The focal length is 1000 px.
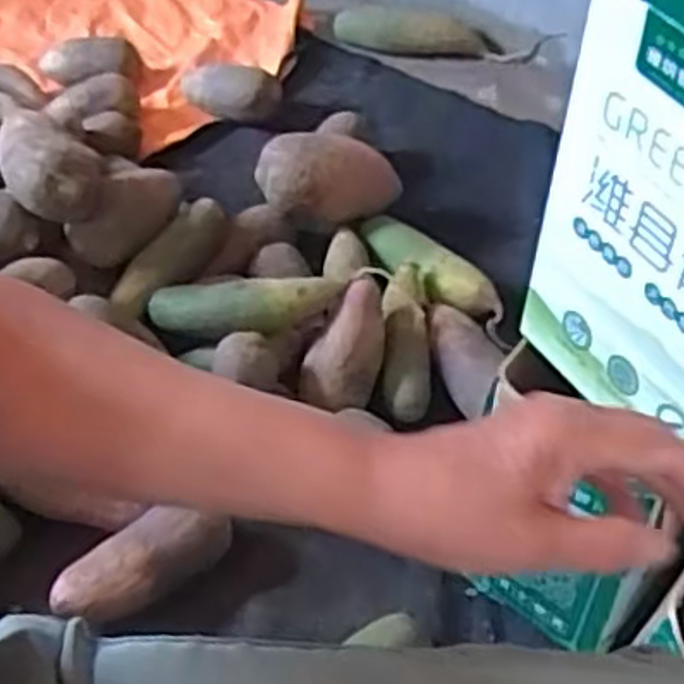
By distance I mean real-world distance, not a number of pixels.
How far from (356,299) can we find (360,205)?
0.168 meters

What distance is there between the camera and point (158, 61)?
4.541 feet

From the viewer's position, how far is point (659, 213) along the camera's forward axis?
541 mm

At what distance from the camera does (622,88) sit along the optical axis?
0.532m

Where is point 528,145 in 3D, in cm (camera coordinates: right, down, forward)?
(23.2, -24.3, 125.7)

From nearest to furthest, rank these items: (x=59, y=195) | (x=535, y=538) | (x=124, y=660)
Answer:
(x=535, y=538)
(x=124, y=660)
(x=59, y=195)

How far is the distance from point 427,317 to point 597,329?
0.377 meters

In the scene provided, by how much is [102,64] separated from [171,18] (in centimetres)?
20.1

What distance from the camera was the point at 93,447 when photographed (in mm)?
380

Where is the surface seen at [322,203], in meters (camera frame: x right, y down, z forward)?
(-0.021, -0.147, 1.079)

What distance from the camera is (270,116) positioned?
127.1cm

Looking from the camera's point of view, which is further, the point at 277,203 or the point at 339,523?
the point at 277,203

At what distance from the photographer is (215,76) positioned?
4.141 ft

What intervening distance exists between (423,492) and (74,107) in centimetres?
97.8

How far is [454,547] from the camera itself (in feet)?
1.172

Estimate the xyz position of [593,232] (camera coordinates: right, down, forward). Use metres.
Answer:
(0.149, -0.064, 0.597)

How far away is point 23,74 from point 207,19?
0.283 meters

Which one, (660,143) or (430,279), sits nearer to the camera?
(660,143)

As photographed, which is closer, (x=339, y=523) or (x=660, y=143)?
(x=339, y=523)

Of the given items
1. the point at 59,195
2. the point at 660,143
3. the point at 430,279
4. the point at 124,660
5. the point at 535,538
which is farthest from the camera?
the point at 430,279

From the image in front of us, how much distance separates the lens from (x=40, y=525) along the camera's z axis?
0.900m

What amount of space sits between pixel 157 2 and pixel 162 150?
30.0 centimetres

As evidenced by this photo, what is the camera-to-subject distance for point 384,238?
43.14 inches
